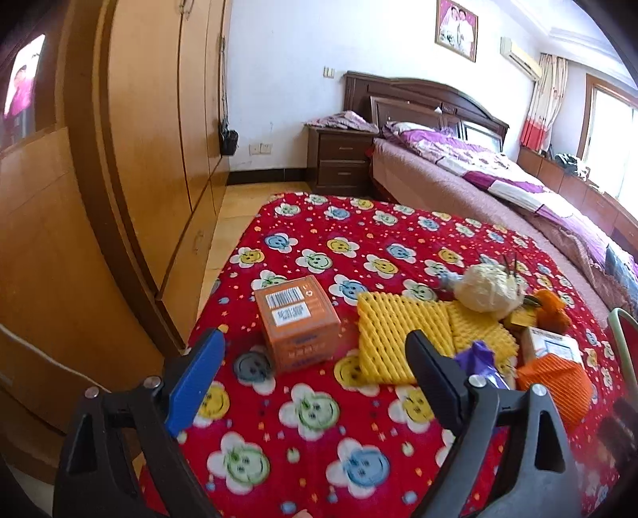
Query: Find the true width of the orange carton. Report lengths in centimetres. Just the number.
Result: 4.5
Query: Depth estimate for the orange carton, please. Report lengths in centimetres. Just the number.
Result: 13.8
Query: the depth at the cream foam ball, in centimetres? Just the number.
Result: 18.0
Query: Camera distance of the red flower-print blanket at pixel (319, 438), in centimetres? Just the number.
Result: 12.6
